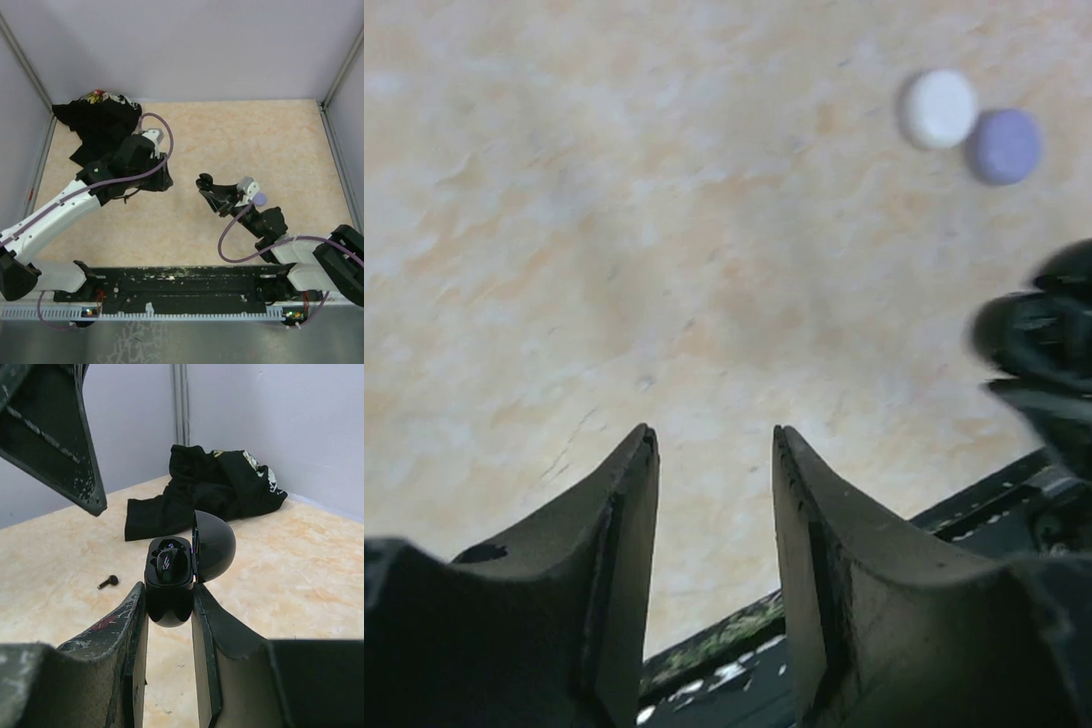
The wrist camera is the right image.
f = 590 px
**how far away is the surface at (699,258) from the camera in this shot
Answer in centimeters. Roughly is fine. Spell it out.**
Thirty-five centimetres.

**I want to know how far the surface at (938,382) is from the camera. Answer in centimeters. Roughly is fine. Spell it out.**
Forty-two centimetres.

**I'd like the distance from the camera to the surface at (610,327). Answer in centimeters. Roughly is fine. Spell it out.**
Thirty-four centimetres.

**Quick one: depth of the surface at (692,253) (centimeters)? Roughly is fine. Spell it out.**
Thirty-five centimetres.

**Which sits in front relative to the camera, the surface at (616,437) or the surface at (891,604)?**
The surface at (891,604).

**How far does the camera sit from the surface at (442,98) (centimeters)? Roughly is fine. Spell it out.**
Thirty centimetres.

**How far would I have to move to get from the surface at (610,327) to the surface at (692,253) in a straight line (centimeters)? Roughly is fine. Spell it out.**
Six centimetres.

